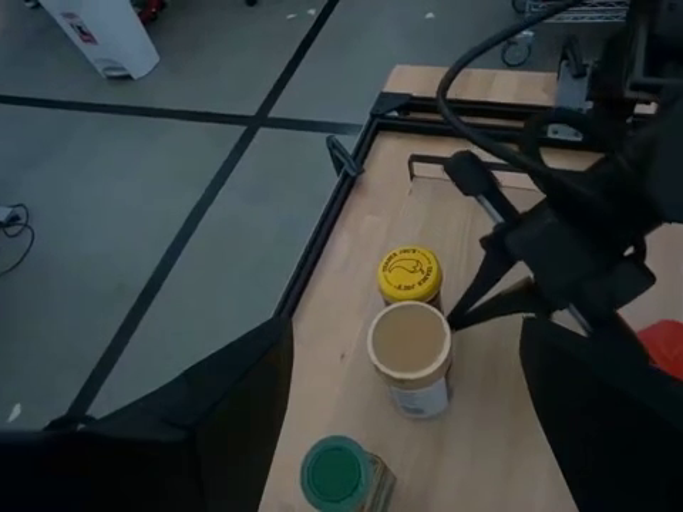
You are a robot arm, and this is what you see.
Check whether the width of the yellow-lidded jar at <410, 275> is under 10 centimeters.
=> Yes.
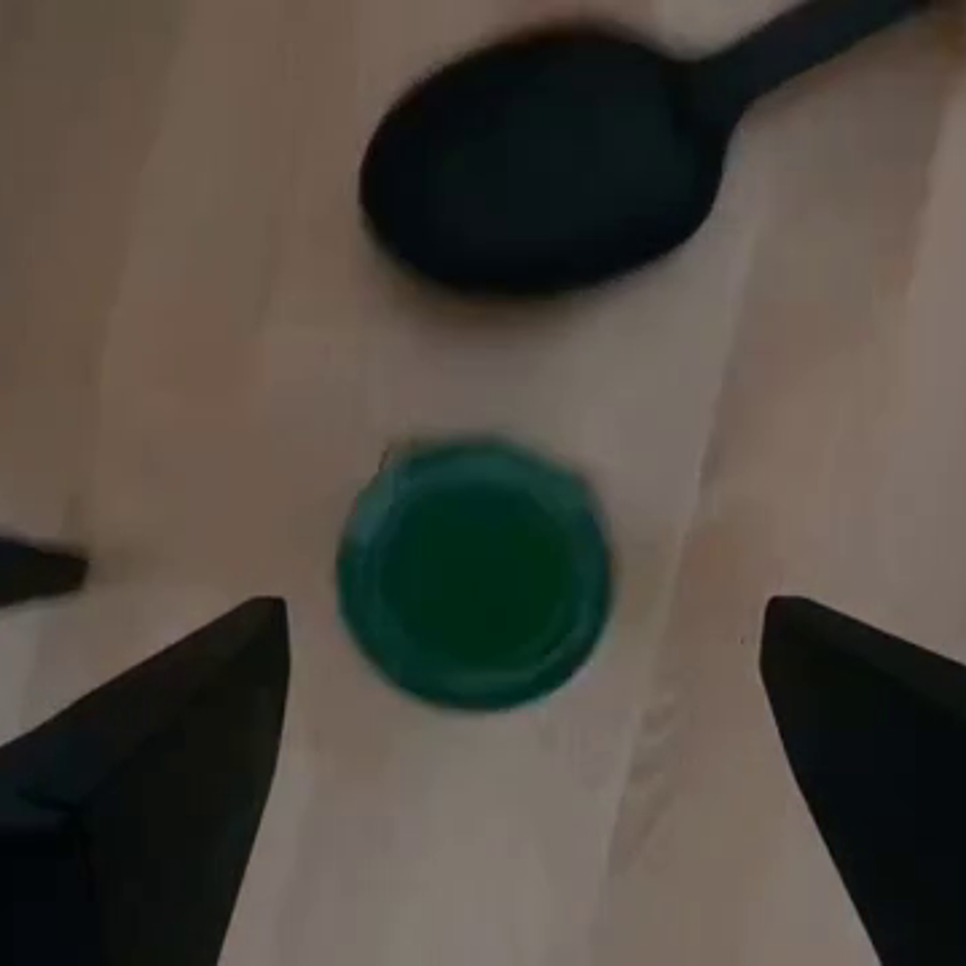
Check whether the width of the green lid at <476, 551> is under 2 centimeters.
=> No.
